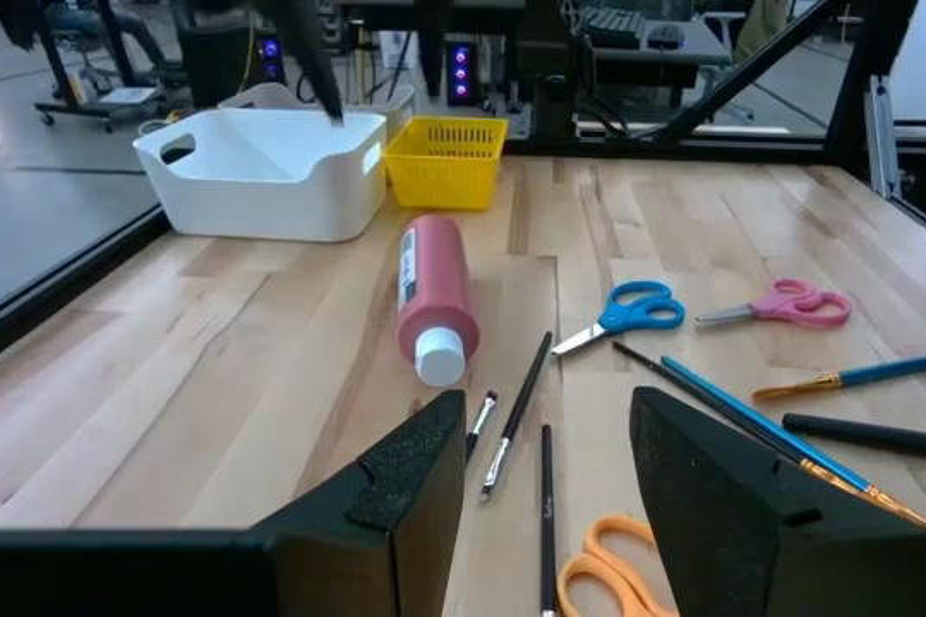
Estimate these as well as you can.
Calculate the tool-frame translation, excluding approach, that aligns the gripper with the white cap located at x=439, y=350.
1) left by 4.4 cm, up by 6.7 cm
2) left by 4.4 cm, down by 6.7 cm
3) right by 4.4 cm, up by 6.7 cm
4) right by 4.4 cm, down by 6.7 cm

2) left by 4.4 cm, down by 6.7 cm

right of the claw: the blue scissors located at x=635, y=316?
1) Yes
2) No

1) Yes

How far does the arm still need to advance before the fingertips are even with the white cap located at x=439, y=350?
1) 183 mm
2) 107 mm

1) 183 mm

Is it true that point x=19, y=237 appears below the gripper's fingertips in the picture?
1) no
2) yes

1) no

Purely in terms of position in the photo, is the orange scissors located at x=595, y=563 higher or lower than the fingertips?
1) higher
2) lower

2) lower

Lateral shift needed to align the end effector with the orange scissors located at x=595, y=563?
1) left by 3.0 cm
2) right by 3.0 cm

2) right by 3.0 cm

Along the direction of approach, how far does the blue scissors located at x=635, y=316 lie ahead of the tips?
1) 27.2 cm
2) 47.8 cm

1) 27.2 cm

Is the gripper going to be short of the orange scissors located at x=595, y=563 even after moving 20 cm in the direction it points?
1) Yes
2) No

2) No

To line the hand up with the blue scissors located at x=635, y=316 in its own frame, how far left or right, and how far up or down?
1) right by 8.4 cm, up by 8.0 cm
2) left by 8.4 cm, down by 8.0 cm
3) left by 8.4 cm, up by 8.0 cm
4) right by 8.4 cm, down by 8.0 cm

4) right by 8.4 cm, down by 8.0 cm

